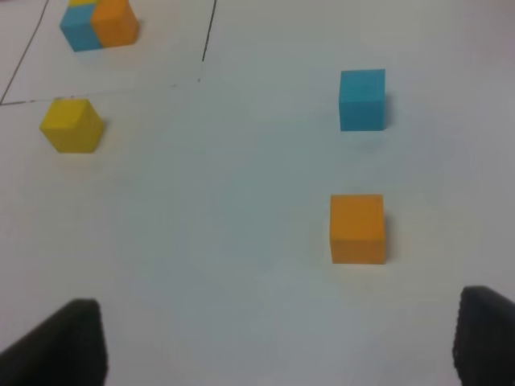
The estimated width of the orange cube seen at (x=358, y=229) is 3.9 centimetres.
Of the blue cube seen at (x=362, y=98) and the template seen at (x=97, y=24), the lower depth value goes to the blue cube.
The blue cube seen at (x=362, y=98) has a width of 4.0 centimetres.
A straight line from the yellow cube seen at (x=73, y=124) to the blue cube seen at (x=362, y=98) would be 28.2 centimetres long.
Straight-line distance, the template seen at (x=97, y=24) to the orange cube seen at (x=358, y=229): 42.6 centimetres.
